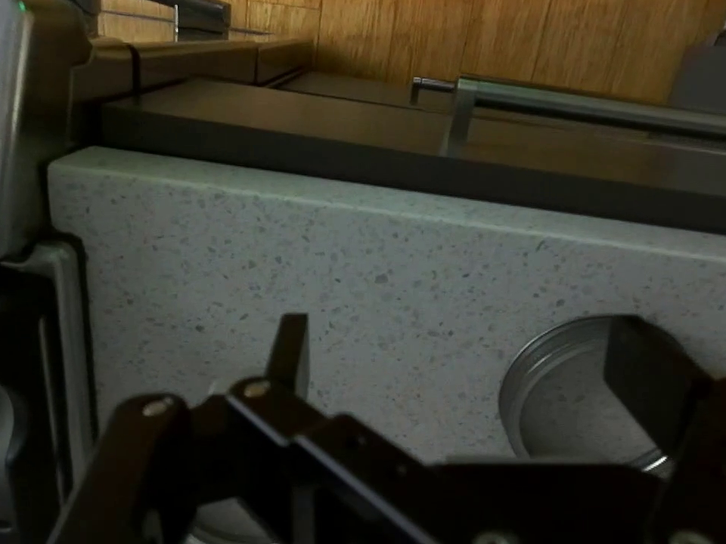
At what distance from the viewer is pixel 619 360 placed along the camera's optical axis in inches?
6.04

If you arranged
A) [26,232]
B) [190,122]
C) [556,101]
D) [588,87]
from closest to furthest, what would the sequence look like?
[26,232], [190,122], [556,101], [588,87]

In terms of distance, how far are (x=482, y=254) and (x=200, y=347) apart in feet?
0.448

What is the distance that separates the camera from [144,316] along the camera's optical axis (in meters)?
0.254

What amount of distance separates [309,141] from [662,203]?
0.546ft

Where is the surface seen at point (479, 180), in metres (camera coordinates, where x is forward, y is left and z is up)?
(0.261, -0.054, 0.043)

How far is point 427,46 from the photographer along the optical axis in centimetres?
103.4

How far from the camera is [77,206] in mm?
234

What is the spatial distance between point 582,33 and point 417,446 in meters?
0.976

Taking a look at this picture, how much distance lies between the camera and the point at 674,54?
1.026m

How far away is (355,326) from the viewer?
252 mm

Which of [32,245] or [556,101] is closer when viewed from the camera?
[32,245]

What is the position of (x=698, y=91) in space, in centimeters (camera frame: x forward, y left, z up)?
(96.1, -57.1, 30.9)

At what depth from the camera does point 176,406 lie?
4.16 inches

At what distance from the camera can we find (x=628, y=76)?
3.428 ft

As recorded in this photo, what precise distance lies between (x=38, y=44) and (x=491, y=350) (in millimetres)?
228

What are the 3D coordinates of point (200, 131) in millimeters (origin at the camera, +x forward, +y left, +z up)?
(261, 77, 67)

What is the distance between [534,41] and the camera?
102.5cm

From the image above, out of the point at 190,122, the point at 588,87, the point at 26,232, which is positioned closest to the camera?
the point at 26,232

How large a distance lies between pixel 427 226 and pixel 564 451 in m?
0.137

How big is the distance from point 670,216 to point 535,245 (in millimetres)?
77

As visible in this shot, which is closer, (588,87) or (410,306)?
(410,306)

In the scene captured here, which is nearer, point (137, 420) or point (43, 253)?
point (137, 420)
